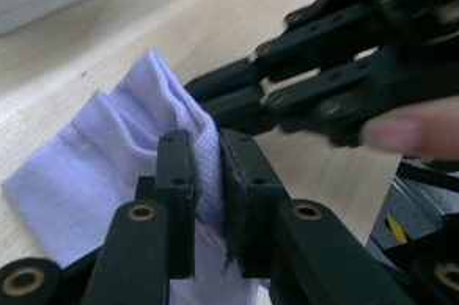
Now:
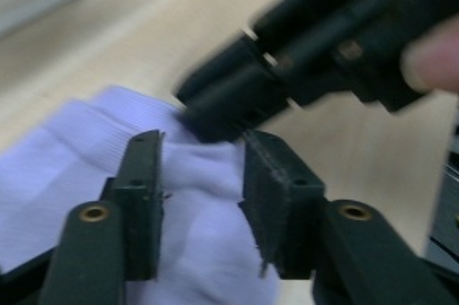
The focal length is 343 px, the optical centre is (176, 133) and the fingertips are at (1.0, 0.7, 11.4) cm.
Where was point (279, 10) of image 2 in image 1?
[282, 42]
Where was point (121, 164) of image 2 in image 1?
[157, 163]
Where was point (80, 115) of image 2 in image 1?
[105, 109]
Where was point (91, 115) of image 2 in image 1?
[114, 110]
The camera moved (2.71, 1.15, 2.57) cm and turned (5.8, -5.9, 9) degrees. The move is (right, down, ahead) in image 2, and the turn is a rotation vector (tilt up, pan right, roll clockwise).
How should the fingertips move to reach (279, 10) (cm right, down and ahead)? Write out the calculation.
Same point in image 1: (282, 42)
Lens distortion: small
Without the rotation = (282, 42) rotated by (-5.8, 5.9, -9) degrees = (306, 57)
Parallax in y = 57 - 10 = 47 px
Pixels from centre = 57 - 133 = -76 px
Depth = (focal length · move down - pixels from centre · move ahead) / parallax = (343 · 1.15 - (-76) · 2.57) / 47 = (394.45 - (-195.32)) / 47 = 589.77 / 47 = 12.5 cm
Right of the camera = (x - centre x) · depth / focal length = (279 - 176) · 12.5 / 343 = 3.8 cm
Down from the camera = (y - centre y) · depth / focal length = (10 - 133) · 12.5 / 343 = -4.5 cm
From the fingertips = (right, down, depth) - fingertips = (3.8, -4.5, 12.5) - (1.0, 0.7, 11.4) = (2.8, -5.2, 1.1) cm
Between the fingers? no
